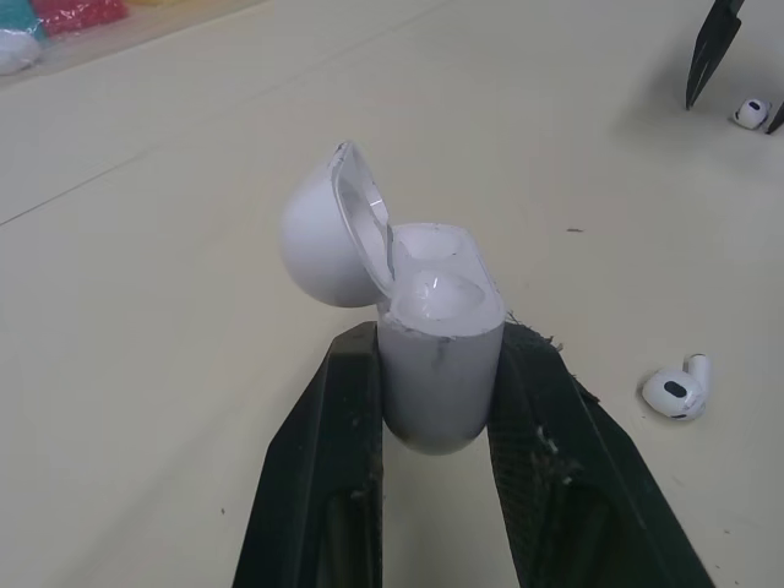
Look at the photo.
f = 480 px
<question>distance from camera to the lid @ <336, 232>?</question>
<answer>Approximately 0.075 m.</answer>
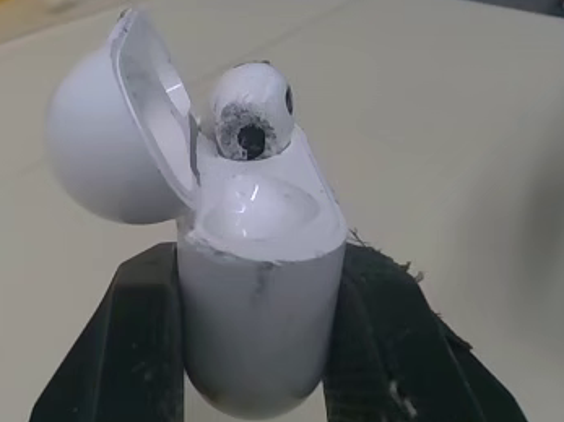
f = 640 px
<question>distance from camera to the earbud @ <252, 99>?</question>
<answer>Approximately 0.078 m.</answer>
